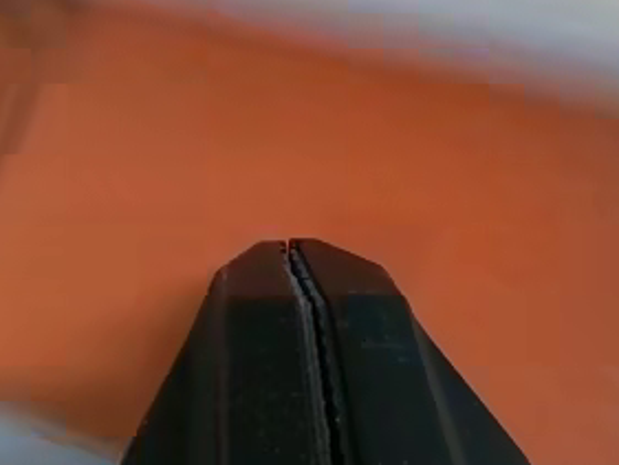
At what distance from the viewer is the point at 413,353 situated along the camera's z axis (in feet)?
0.23

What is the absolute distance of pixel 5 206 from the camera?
116 millimetres

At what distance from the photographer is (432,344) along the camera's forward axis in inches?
2.91

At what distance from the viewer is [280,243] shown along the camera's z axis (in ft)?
0.32

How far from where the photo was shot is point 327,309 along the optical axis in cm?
7.6
